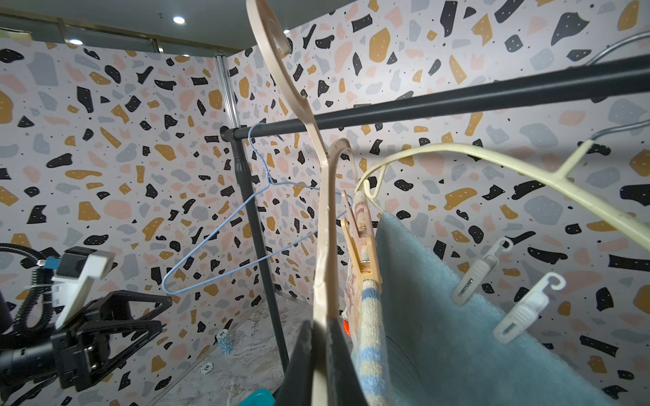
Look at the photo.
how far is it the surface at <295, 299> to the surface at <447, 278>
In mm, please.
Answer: 917 millimeters.
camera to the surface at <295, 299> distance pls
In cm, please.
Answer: 103.3 centimeters.
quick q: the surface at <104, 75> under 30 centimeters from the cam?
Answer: No.
